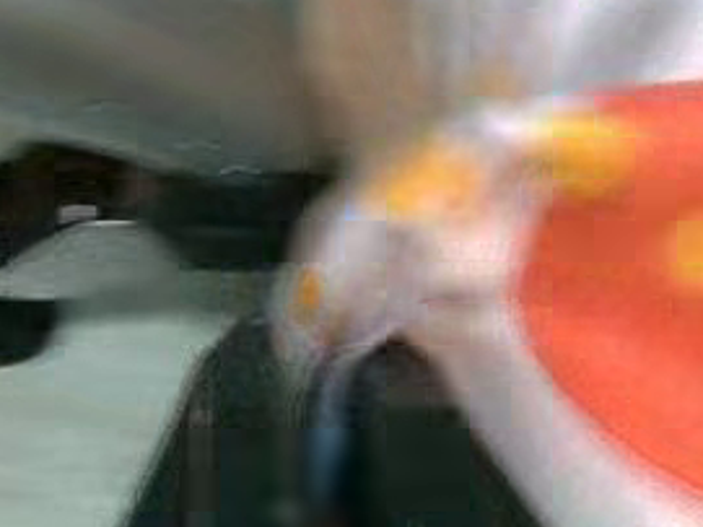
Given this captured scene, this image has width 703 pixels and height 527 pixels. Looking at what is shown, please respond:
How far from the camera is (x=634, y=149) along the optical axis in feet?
0.301

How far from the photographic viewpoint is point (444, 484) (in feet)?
0.269

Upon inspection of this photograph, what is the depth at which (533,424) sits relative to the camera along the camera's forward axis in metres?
0.094

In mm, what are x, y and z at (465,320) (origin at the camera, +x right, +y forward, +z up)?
(10, 95, -5)

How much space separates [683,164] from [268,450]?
43 mm

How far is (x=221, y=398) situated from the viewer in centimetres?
8.7

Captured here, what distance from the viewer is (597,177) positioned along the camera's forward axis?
0.093m

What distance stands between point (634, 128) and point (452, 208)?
1.6 centimetres

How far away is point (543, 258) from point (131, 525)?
42 mm

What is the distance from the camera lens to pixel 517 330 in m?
0.095

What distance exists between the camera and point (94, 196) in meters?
0.423

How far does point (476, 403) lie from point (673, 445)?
1.6cm

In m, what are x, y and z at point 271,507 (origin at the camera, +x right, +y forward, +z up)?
(-0.006, 0.078, -0.018)

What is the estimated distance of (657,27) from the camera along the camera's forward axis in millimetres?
111

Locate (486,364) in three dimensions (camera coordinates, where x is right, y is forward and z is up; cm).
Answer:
(1.2, 9.5, -0.9)

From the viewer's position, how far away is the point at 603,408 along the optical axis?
94 millimetres
